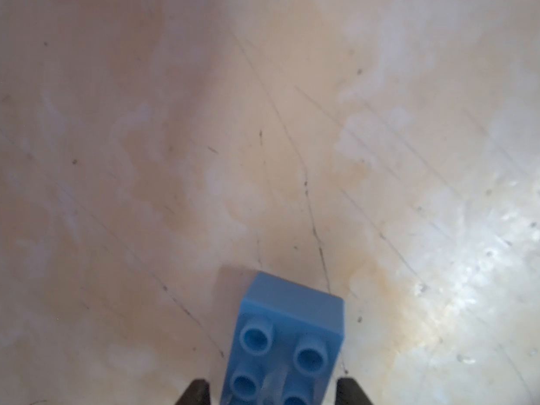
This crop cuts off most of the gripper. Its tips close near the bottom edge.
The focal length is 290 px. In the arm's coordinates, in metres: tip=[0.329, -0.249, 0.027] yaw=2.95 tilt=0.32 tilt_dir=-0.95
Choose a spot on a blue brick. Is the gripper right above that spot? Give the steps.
Blue brick: at (278, 377)
Where the gripper would land: (271, 395)
Gap right in the image ≈ 0.003 m
Gap up in the image ≈ 0.010 m
Image right, in the arm's axes = (cos(yaw), sin(yaw)) = (cos(2.95), sin(2.95)) = (-0.982, 0.190)
Image up, in the arm's axes = (-sin(yaw), cos(yaw)) = (-0.190, -0.982)
Move = gap right × image right + gap up × image up = 0.003 × (-0.982, 0.190) + 0.010 × (-0.190, -0.982) = (-0.005, -0.009) m
Target = tip + move = (0.329, -0.249) + (-0.005, -0.009) = (0.324, -0.258) m
Distance to move = √((-0.005)² + (-0.009)²) = 0.010 m
Lined up (within 0.02 m)? 0.010 < 0.02, so yes
